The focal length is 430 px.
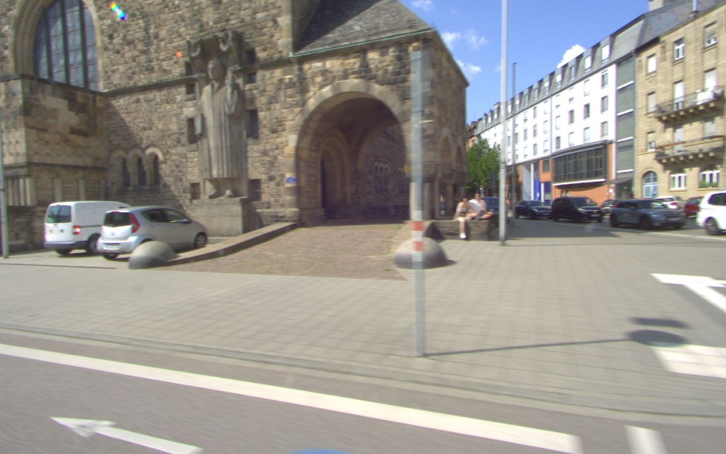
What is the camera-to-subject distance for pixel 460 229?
14368 mm

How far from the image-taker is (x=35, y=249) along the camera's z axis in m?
17.5

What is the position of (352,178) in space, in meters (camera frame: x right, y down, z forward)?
(-0.52, -2.32, 21.66)

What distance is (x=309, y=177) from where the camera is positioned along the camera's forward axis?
17629mm

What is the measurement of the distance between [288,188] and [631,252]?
11.5 m

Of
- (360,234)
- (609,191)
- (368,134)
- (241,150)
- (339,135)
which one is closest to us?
(360,234)

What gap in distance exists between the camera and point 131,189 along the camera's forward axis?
66.4 ft

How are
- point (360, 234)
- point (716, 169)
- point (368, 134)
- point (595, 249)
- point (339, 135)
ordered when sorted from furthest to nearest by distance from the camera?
point (716, 169)
point (368, 134)
point (339, 135)
point (360, 234)
point (595, 249)

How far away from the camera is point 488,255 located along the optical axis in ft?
37.0

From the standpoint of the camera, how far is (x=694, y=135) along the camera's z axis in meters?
36.8

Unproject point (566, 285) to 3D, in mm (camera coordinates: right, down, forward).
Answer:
(3630, 996, 7806)

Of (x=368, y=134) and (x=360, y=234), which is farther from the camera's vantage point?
(x=368, y=134)

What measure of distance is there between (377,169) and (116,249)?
19755 millimetres

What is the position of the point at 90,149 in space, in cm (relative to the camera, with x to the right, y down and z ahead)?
(-1253, -342, 1964)

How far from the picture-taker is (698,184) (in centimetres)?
3657

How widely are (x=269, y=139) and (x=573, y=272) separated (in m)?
12.2

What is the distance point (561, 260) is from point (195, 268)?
9052mm

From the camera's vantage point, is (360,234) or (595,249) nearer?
(595,249)

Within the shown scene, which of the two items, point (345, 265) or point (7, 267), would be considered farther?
point (7, 267)

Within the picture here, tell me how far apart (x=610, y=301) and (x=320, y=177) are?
1359 centimetres

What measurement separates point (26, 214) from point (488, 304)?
18.8m

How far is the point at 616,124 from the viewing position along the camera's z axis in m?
48.0

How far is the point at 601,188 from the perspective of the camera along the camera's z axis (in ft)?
167
